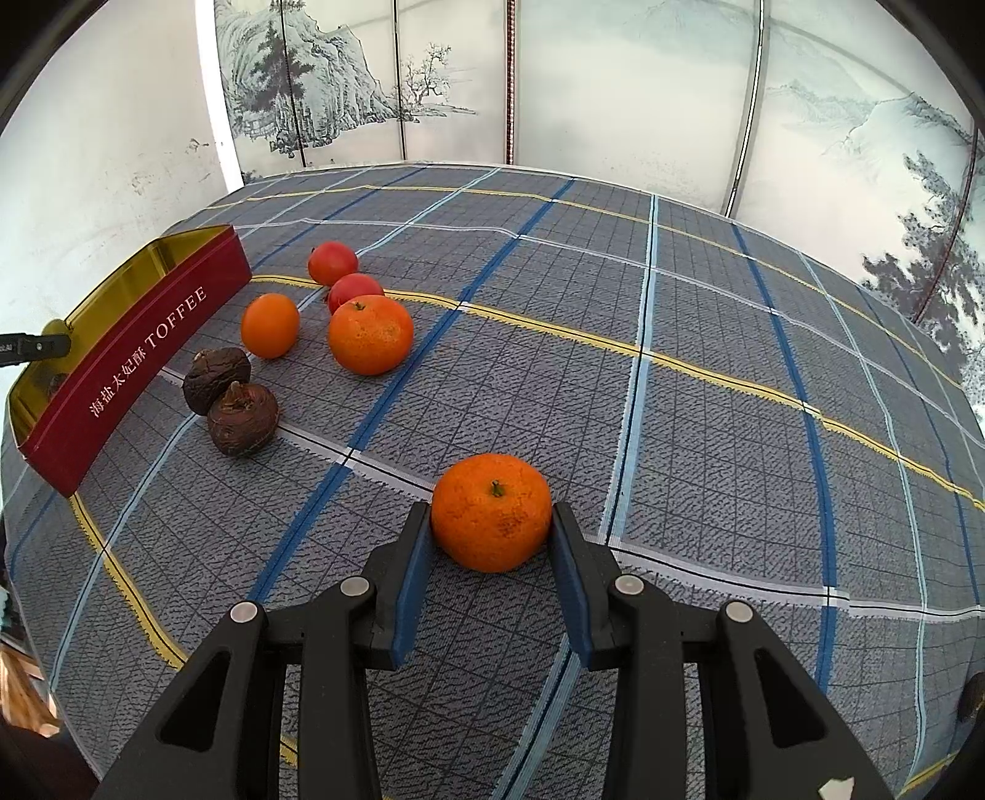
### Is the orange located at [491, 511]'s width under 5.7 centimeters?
yes

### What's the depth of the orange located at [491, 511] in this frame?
Its depth is about 10.4 centimeters.

